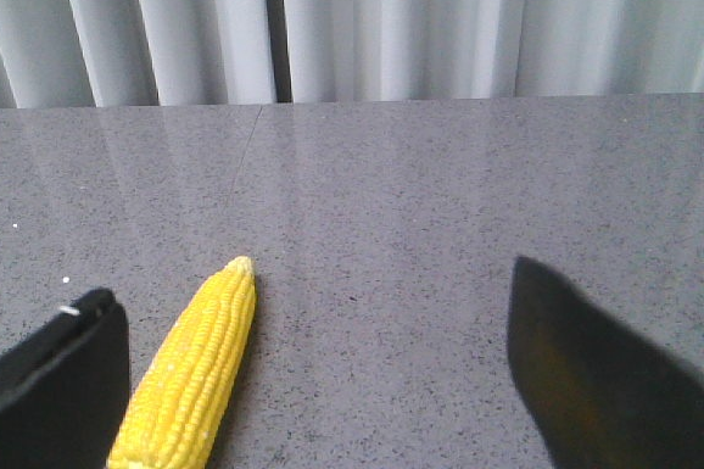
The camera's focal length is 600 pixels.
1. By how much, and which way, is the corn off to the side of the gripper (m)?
0.075 m left
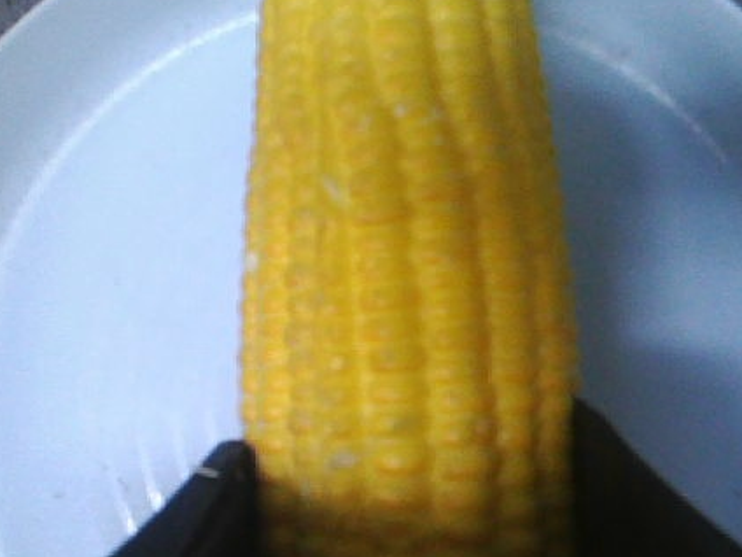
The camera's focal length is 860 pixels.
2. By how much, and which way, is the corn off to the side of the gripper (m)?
0.002 m left
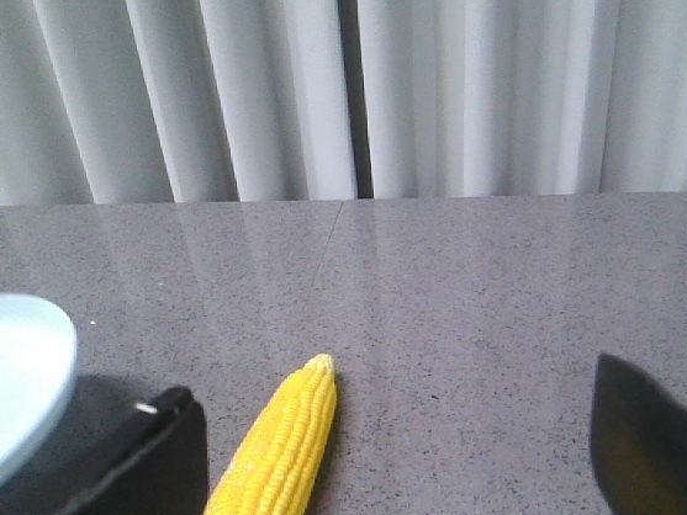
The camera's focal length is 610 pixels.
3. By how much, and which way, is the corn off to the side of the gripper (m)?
0.074 m left
